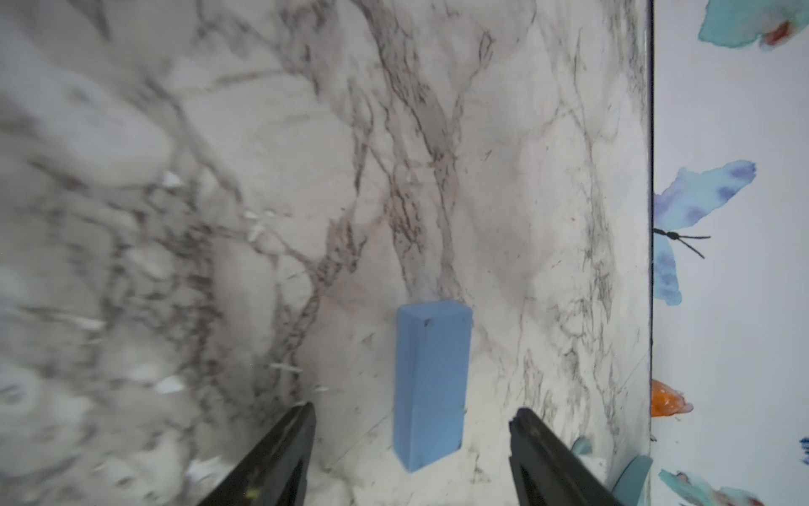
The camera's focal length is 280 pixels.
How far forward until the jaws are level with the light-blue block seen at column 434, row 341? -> approx. 2.0 centimetres
